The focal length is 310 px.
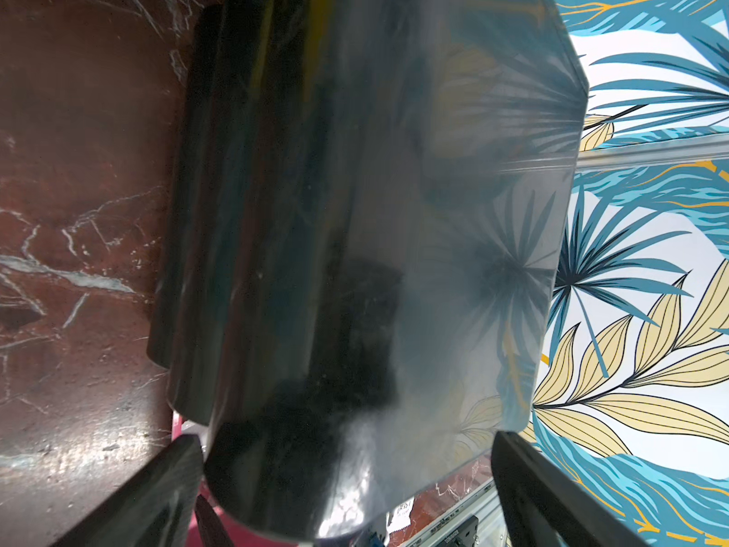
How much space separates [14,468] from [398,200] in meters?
0.256

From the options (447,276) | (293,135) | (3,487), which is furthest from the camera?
(3,487)

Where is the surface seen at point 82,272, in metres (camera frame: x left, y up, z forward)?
(0.171, 0.001, 0.174)

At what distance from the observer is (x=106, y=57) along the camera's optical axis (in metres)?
0.169

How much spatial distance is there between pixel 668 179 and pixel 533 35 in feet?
2.510

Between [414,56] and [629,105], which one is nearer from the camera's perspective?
[414,56]

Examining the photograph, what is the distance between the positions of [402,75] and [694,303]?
818mm

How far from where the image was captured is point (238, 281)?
0.287ft

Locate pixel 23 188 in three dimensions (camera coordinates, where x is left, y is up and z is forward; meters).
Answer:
(0.184, 0.043, 0.153)

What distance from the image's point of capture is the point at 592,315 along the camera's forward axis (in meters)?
0.730

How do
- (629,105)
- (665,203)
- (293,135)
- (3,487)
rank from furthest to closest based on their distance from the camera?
1. (665,203)
2. (629,105)
3. (3,487)
4. (293,135)

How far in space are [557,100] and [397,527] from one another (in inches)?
19.50

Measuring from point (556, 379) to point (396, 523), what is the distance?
54.6 cm

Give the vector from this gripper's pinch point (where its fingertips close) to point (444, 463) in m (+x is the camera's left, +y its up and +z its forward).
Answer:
(-0.038, -0.022, 0.032)

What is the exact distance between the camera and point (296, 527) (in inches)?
3.26

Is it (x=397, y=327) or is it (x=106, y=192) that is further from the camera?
(x=106, y=192)

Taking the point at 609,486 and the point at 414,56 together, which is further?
the point at 609,486

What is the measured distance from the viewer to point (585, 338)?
73.6 cm

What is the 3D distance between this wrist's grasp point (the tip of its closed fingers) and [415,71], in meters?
0.112

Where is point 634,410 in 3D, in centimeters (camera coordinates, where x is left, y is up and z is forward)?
(-55.2, -26.3, 66.5)

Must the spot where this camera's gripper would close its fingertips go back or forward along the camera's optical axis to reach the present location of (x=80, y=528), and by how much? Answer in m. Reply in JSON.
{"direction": "back", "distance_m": 0.039}

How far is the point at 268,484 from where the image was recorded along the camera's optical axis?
0.268 ft

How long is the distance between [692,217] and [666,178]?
89 mm

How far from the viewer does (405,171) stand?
100 mm

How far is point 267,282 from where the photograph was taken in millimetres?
83

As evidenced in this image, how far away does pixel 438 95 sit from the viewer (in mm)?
106

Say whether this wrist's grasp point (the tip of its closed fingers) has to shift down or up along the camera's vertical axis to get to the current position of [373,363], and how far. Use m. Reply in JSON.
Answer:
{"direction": "up", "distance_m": 0.024}
